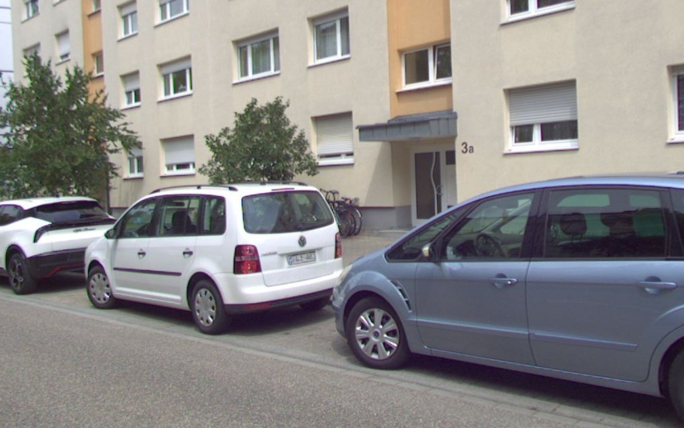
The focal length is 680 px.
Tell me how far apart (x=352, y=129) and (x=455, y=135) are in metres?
3.26

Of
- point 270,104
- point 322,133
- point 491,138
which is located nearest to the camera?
point 491,138

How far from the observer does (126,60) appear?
2717cm

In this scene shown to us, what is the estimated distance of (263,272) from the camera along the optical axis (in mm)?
7301

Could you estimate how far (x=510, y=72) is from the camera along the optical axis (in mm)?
14431

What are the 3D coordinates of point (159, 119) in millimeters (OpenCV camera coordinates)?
(-6851, -3441, 25500)

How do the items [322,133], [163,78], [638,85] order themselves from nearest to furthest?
[638,85] → [322,133] → [163,78]

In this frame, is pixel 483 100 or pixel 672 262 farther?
pixel 483 100

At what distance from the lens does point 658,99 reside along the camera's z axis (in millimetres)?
12185

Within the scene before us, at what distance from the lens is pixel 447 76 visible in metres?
16.3

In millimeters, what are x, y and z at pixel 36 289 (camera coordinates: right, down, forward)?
(-4774, 1133, 10771)

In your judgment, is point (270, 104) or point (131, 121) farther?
point (131, 121)

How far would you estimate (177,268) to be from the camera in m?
7.97

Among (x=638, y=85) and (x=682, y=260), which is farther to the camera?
(x=638, y=85)

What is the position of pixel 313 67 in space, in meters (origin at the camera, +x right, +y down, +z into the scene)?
(-0.78, -4.02, 19.03)

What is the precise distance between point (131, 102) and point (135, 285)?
19.8 meters

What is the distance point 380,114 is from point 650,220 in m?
13.2

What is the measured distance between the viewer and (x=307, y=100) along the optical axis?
63.5ft

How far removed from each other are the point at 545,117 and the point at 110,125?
20.1 meters

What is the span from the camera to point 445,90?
635 inches

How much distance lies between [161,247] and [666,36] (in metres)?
9.62

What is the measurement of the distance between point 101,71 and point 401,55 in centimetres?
1732

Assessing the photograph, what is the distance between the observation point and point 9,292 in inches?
418
